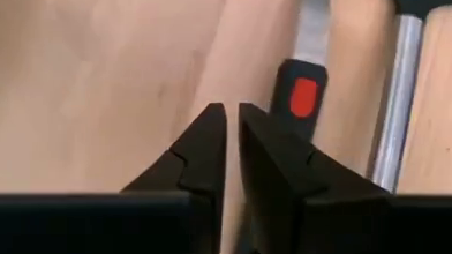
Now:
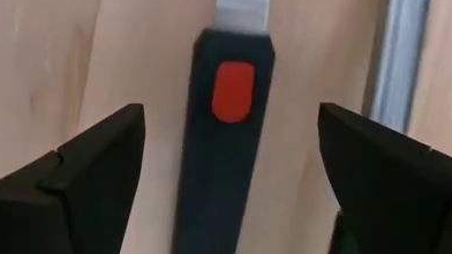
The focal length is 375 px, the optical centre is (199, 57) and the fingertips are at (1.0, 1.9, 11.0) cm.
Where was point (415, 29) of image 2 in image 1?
[411, 73]
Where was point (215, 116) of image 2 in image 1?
[291, 111]
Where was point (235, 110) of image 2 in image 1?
[304, 109]
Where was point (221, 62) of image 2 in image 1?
[297, 79]
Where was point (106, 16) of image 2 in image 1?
[217, 46]
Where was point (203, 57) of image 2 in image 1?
[285, 74]
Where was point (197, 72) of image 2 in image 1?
[280, 83]
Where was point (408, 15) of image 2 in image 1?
[407, 64]
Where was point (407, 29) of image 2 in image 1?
[405, 75]
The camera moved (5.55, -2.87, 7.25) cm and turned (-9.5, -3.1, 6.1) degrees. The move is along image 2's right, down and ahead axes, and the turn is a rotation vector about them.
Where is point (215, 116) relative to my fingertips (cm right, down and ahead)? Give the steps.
In image 1: (291, 111)
Lens distortion: small
Without the rotation = (291, 111) rotated by (9.5, 3.1, -6.1) degrees = (314, 38)
Shift in x = 314 − 215 = 99 px
Pixels from centre = 314 − 199 = 115 px
Depth = (focal length × move right − pixels from centre × move ahead) ÷ shift = (375 × 5.55 − 115 × 7.25) ÷ 99 = (2081.25 − 833.75) ÷ 99 = 1247.5 ÷ 99 = 12.6 cm
Right of the camera = (x − centre x) × depth ÷ focal length = (215 − 199) × 12.6 ÷ 375 = 0.5 cm
Down from the camera = (y − centre y) × depth ÷ focal length = (116 − 57) × 12.6 ÷ 375 = 2.0 cm
Offset = (right, down, depth) − fingertips = (0.5, 2.0, 12.6) − (1.0, 1.9, 11.0) = (-0.5, 0.1, 1.6) cm
Between the fingers? no
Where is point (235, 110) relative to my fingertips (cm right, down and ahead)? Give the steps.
In image 1: (304, 109)
Lens distortion: small
Without the rotation = (304, 109) rotated by (9.5, 3.1, -6.1) degrees = (327, 34)
Shift in x = 327 − 235 = 92 px
Pixels from centre = 327 − 199 = 128 px
Depth = (focal length × move right − pixels from centre × move ahead) ÷ shift = (375 × 5.55 − 128 × 7.25) ÷ 92 = (2081.25 − 928) ÷ 92 = 1153.25 ÷ 92 = 12.5 cm
Right of the camera = (x − centre x) × depth ÷ focal length = (235 − 199) × 12.5 ÷ 375 = 1.2 cm
Down from the camera = (y − centre y) × depth ÷ focal length = (110 − 57) × 12.5 ÷ 375 = 1.8 cm
Offset = (right, down, depth) − fingertips = (1.2, 1.8, 12.5) − (1.0, 1.9, 11.0) = (0.2, -0.1, 1.5) cm
Between the fingers? no
